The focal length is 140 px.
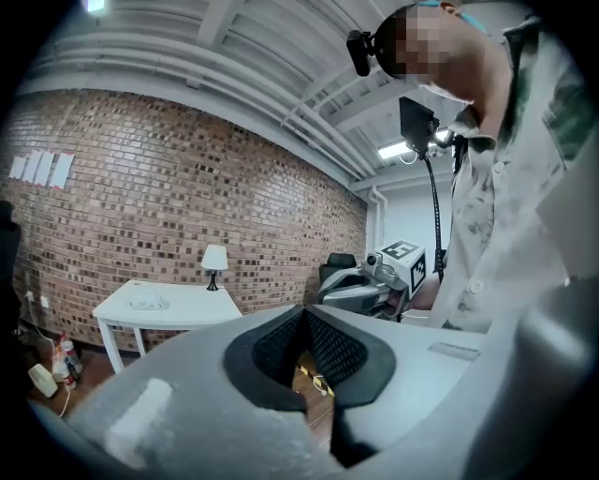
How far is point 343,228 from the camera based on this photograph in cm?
231.5

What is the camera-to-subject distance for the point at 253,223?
1329mm

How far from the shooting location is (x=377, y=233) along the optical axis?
2489 mm

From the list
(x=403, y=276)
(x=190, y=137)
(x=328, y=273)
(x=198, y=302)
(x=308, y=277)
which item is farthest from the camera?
(x=308, y=277)

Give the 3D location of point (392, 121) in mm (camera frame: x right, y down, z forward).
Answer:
(1204, -1543, 1366)

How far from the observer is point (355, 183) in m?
2.38

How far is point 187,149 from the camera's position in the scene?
0.90 meters

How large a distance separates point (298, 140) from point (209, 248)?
1.69 m

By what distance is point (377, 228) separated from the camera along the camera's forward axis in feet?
8.21

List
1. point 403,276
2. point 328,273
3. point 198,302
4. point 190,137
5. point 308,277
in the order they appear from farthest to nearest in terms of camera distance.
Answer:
point 308,277, point 328,273, point 190,137, point 198,302, point 403,276

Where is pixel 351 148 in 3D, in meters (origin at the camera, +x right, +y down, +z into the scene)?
(0.648, -1.163, 1.615)

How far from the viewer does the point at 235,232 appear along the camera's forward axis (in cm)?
121.8

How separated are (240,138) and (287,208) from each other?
91.2 cm

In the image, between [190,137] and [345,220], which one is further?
[345,220]

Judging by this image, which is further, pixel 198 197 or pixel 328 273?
pixel 328 273

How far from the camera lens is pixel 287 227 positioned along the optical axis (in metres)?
1.59

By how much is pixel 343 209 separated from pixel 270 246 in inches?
57.37

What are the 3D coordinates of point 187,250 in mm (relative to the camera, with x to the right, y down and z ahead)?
(-914, 105, 953)

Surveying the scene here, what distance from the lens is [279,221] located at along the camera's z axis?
152.2 cm

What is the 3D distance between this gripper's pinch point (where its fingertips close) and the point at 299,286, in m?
1.68

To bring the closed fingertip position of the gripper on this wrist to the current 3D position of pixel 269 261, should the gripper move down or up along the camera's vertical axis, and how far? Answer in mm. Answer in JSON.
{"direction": "down", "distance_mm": 191}

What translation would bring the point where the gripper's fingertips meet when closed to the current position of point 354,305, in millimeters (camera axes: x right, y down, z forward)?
(62, 37, 62)

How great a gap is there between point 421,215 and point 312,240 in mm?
2046

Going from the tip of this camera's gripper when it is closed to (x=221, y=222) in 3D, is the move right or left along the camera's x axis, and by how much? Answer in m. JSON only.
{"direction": "left", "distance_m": 0.709}

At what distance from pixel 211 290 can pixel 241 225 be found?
0.62 meters

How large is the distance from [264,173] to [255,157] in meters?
0.19

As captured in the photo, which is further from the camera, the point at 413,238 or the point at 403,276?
the point at 413,238
